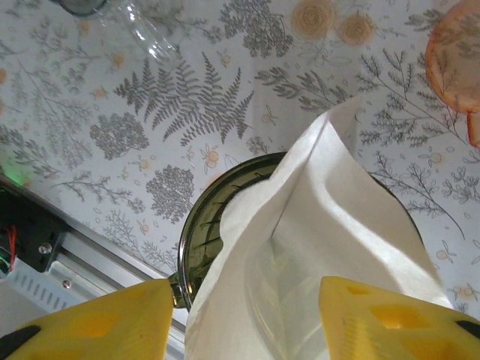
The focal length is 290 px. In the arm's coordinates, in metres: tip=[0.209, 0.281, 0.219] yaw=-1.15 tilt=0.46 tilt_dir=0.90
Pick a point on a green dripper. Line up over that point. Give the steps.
Green dripper: at (196, 247)
Spot straight below the gripper: (289, 208)
Gap right in the picture ≈ -0.032 m
Gap up in the picture ≈ 0.002 m
Picture right, in the arm's axes = (cos(yaw), sin(yaw)) = (cos(-1.15), sin(-1.15)) = (0.408, -0.913)
Picture up, in the arm's axes = (-sin(yaw), cos(yaw)) = (0.913, 0.408)
Move = gap right × picture right + gap up × picture up = -0.032 × (0.408, -0.913) + 0.002 × (0.913, 0.408) = (-0.011, 0.030) m
Target = tip + move = (0.209, 0.281) + (-0.011, 0.030) = (0.198, 0.311) m
Length of the move = √((-0.011)² + 0.030²) = 0.032 m
Lined up before the move (within 0.02 m)? 0.032 ≥ 0.02, so no
